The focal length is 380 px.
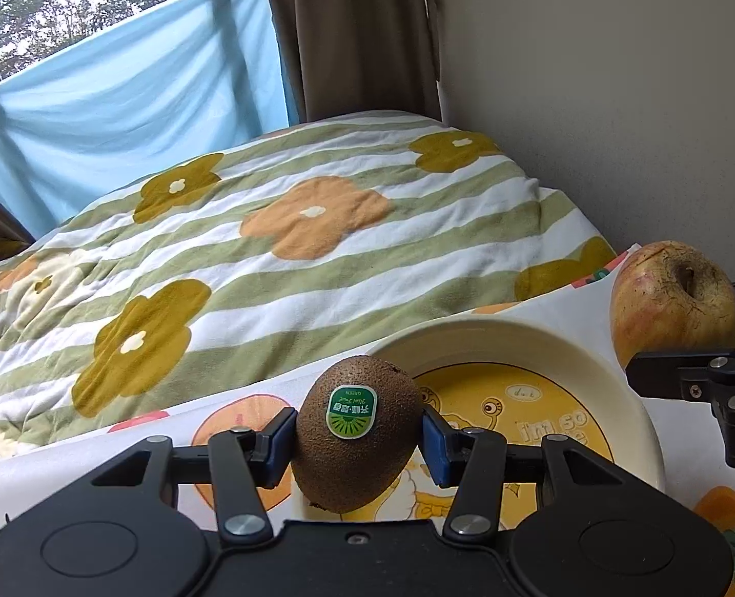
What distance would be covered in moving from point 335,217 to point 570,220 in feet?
1.415

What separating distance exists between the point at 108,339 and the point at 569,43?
3.702ft

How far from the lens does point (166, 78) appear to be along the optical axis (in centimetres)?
104.6

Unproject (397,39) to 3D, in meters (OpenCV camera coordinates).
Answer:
(0.110, -0.900, 1.098)

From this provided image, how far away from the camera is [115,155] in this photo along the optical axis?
43.85 inches

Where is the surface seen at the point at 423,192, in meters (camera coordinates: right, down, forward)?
(0.112, -0.214, 0.749)

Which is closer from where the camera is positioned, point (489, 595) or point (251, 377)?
point (489, 595)

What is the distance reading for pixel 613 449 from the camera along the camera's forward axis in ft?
0.585

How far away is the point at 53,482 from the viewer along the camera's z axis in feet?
0.654

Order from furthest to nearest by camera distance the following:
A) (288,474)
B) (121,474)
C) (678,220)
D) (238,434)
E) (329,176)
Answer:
1. (329,176)
2. (678,220)
3. (288,474)
4. (238,434)
5. (121,474)

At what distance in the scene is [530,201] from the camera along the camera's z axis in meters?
0.654

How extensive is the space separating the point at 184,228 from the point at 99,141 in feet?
2.535

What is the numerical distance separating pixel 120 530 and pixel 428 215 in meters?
0.692

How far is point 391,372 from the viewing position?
0.139m

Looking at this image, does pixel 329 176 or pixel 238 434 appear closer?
pixel 238 434

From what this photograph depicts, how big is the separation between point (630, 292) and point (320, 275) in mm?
509

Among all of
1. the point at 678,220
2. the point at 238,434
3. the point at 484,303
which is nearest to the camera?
the point at 238,434

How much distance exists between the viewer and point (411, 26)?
3.443ft

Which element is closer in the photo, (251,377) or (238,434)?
(238,434)

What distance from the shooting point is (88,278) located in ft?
2.362

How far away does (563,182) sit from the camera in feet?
2.842

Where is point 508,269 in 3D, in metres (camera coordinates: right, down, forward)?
(0.216, -0.047, 0.560)

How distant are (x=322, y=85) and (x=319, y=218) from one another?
71.9cm
